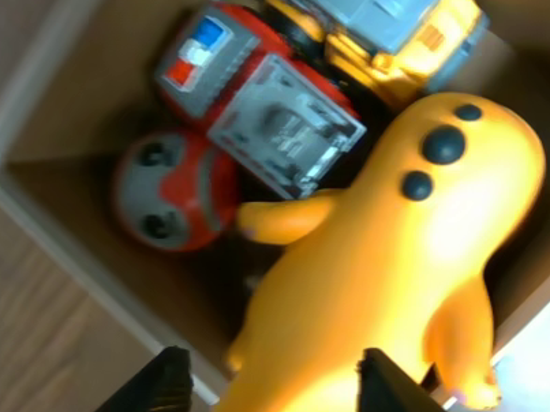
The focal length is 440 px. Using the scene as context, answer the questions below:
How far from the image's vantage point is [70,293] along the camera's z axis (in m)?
0.280

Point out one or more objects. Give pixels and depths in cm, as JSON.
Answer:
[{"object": "round red toy", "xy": [161, 193], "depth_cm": 19.1}, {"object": "red-and-white toy car", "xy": [257, 98], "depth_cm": 17.2}, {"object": "grey-and-yellow truck", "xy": [374, 8], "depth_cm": 16.1}]

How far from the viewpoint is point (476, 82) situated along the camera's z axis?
8.69 inches

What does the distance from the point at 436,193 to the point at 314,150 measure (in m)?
0.046

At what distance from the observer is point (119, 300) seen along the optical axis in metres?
0.169

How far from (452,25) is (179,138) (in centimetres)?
12.6

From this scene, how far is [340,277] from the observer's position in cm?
15.0

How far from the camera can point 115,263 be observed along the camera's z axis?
183 millimetres

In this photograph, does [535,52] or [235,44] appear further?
[535,52]

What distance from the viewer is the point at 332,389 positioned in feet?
0.467

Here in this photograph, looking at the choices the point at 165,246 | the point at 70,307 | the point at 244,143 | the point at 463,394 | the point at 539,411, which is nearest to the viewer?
the point at 463,394

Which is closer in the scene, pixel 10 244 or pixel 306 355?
pixel 306 355

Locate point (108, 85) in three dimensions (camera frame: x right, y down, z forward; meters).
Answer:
(-0.076, -0.055, 0.200)

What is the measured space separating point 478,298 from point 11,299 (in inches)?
11.17

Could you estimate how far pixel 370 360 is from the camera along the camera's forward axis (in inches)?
3.25

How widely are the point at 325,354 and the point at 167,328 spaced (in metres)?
0.063

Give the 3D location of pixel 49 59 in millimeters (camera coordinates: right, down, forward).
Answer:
(-90, -58, 174)

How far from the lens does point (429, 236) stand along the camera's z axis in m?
0.151
